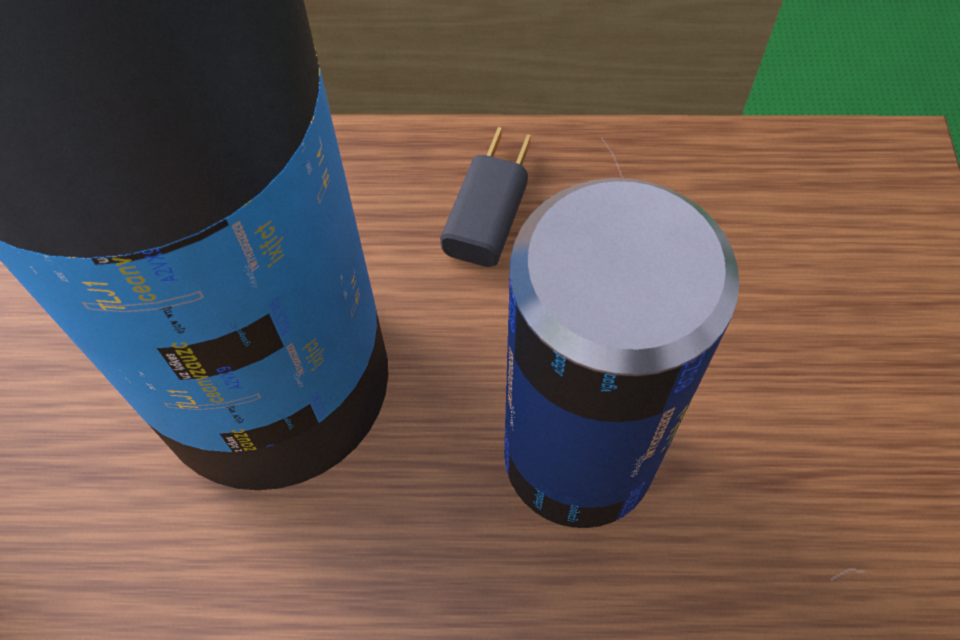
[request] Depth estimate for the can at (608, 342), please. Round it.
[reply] Somewhere near 20 cm.
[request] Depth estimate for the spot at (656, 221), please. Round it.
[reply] Somewhere near 21 cm.
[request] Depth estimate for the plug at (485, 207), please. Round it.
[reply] Somewhere near 36 cm.
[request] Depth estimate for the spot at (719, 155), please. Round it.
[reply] Somewhere near 39 cm.
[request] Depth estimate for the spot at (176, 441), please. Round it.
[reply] Somewhere near 29 cm.
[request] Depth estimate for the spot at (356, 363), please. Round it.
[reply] Somewhere near 29 cm.
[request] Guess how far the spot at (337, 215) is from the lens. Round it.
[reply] Its depth is about 24 cm.
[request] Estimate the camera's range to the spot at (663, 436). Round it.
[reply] It's 25 cm away.
